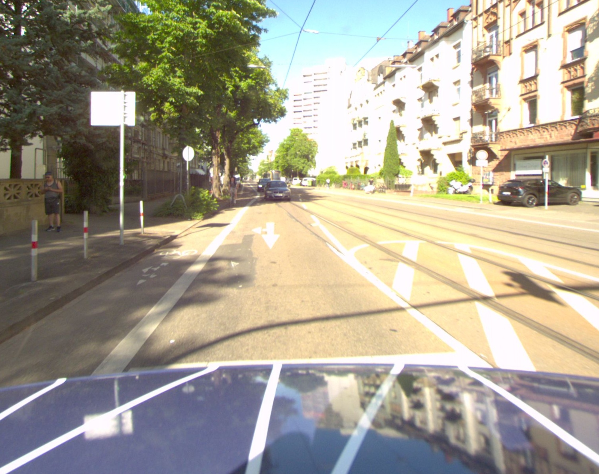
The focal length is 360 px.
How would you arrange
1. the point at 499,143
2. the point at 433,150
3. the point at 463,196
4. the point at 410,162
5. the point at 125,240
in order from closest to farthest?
the point at 125,240 → the point at 463,196 → the point at 499,143 → the point at 433,150 → the point at 410,162

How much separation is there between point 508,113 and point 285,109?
21.1 meters

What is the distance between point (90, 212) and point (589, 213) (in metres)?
21.8

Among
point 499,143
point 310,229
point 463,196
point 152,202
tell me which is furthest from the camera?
point 499,143

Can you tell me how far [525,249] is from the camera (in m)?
8.76

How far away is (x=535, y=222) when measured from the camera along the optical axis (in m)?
15.3

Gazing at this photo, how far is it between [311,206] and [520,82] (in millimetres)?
18767

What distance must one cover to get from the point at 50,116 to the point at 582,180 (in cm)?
2693

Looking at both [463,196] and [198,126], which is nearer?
[198,126]

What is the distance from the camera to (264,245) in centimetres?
916

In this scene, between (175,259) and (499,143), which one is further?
(499,143)

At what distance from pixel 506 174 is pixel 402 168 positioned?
11.9 meters

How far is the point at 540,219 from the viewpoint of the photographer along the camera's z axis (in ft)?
54.5

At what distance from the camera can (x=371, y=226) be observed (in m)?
12.4

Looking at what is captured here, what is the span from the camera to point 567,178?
23372 millimetres

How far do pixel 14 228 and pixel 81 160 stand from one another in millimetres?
4827

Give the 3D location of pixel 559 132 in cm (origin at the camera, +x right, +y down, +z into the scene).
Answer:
(1654, -673, 2334)

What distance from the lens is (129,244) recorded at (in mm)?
8930

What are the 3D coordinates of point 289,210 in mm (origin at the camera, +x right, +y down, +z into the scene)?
(-553, -1439, 18602)

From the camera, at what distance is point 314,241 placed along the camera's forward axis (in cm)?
980

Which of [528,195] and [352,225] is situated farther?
[528,195]

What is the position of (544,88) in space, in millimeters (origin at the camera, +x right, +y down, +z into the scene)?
(16358, -9995, 23989)

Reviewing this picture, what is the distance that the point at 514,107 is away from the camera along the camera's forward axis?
2672cm
